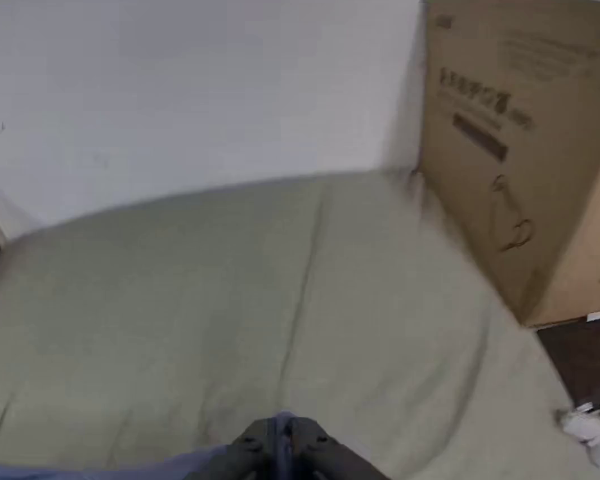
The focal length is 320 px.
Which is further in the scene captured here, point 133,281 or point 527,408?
point 133,281

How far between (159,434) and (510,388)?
0.501 m

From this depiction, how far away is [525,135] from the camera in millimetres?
430

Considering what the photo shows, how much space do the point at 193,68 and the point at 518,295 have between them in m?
0.866

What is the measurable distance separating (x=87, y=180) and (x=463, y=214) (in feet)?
3.471

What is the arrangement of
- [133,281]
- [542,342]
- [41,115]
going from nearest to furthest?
[542,342], [133,281], [41,115]

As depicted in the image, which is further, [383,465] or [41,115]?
[41,115]

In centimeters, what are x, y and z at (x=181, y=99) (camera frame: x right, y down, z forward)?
(-30.3, -38.0, 76.7)

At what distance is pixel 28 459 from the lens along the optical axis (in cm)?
28.9

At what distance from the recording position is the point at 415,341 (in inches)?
17.46

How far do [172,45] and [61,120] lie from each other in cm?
40.2

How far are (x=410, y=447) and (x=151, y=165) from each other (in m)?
0.918

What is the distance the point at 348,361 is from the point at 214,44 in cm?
76.3

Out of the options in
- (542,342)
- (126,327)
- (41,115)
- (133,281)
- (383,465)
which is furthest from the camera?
(41,115)

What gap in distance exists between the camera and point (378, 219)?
70.3 cm

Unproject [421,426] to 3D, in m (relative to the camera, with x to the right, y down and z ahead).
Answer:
(0.158, 0.228, 0.338)

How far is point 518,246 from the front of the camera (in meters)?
0.475

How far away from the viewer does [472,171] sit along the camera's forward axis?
2.044 feet

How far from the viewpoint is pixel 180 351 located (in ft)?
1.493

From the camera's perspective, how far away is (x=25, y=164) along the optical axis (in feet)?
2.569

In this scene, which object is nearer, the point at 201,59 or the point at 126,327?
the point at 126,327

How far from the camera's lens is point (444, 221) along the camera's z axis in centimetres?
68.6

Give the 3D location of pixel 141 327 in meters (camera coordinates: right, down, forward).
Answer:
(-0.279, 0.148, 0.500)
